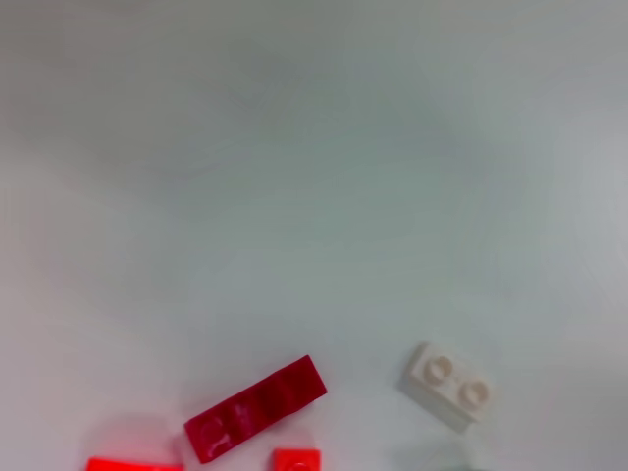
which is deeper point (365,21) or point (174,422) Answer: point (365,21)
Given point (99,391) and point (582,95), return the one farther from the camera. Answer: point (582,95)
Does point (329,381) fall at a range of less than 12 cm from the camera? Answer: nope
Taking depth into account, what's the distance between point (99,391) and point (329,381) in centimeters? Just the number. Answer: 8.3
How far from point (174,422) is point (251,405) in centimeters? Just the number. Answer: 2.9
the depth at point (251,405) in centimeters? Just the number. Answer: 21.4
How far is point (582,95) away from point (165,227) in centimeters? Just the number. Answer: 20.3
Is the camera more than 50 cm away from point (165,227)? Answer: nope
